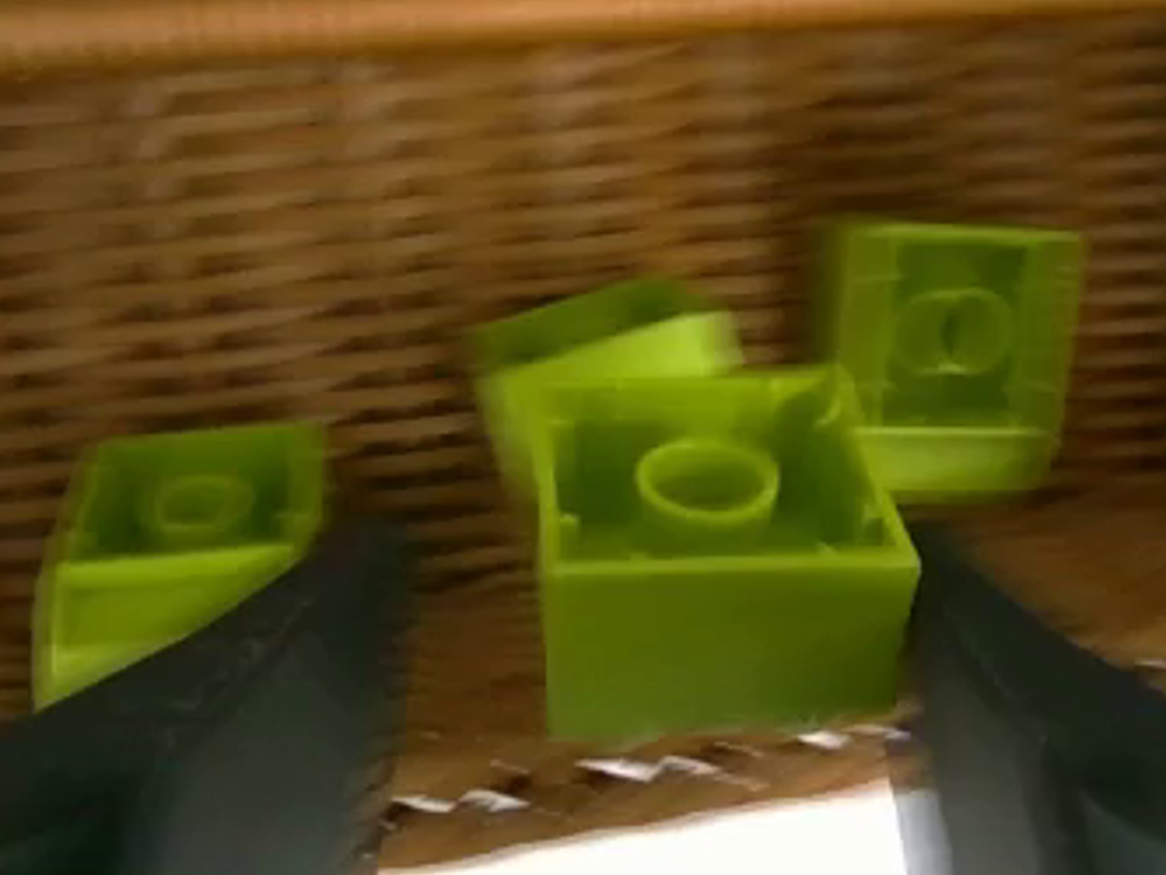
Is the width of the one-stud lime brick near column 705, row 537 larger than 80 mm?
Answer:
nope
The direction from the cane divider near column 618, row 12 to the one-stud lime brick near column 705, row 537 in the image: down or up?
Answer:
down
